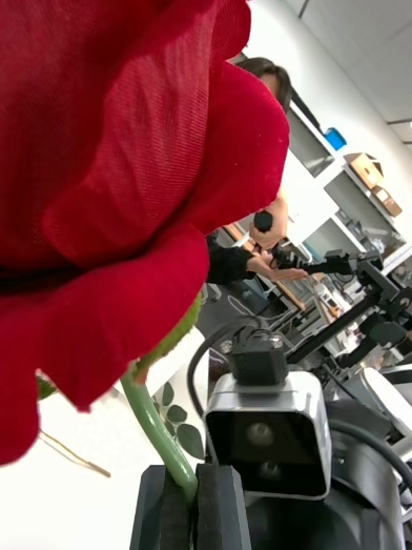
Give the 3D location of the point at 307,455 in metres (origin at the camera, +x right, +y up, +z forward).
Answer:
(0.037, -0.066, 0.151)

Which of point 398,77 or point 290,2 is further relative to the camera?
point 290,2

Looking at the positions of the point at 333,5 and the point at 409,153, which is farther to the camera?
the point at 409,153

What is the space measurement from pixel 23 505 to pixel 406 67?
14.747 feet

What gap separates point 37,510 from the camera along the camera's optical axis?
42.5 cm

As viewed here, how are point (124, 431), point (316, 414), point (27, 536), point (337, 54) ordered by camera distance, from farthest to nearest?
point (337, 54), point (124, 431), point (27, 536), point (316, 414)

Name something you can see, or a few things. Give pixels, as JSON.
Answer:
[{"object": "bloom", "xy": [59, 166]}]

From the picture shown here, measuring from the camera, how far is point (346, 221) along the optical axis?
4.831 meters

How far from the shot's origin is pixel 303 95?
470.6 cm

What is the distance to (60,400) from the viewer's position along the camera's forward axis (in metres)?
0.554

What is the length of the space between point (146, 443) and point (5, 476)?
0.246 m

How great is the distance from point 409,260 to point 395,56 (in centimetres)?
223.0

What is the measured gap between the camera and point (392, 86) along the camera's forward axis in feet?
13.740

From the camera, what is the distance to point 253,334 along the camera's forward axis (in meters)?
0.164

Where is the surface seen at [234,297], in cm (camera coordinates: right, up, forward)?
(32.1, -24.6, 463.3)

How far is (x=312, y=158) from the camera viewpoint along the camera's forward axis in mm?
4736

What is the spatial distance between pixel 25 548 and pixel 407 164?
5.222m

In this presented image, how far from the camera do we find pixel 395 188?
4779 millimetres
